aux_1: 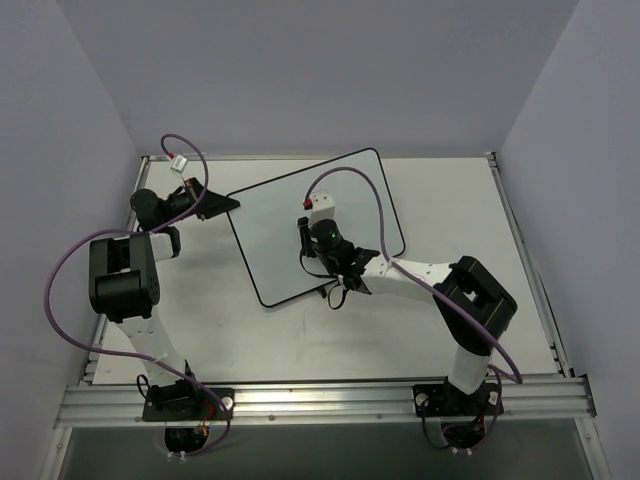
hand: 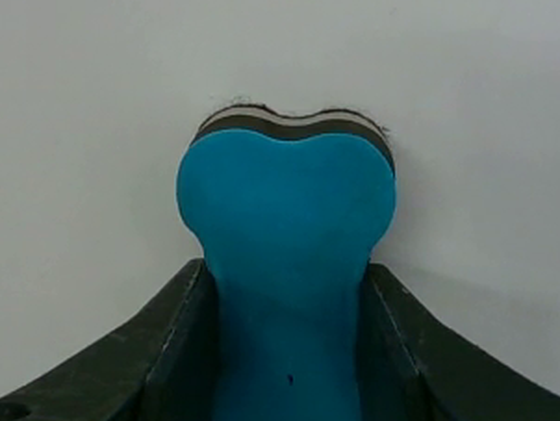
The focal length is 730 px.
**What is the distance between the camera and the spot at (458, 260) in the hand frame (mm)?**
I'd say 148 millimeters.

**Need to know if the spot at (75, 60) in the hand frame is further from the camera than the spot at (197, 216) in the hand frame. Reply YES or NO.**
YES

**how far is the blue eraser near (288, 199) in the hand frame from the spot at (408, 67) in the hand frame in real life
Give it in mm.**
About 37 millimeters apart.

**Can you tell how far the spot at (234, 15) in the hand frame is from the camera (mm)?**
Approximately 137 millimeters.

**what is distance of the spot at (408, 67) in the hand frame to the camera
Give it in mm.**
I'd say 137 millimeters.

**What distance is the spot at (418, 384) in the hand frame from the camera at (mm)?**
It's 83 millimeters away.

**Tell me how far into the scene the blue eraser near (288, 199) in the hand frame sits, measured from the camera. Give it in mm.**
Close to 121 millimeters.

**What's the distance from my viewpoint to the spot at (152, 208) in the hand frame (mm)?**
Around 152 millimeters.

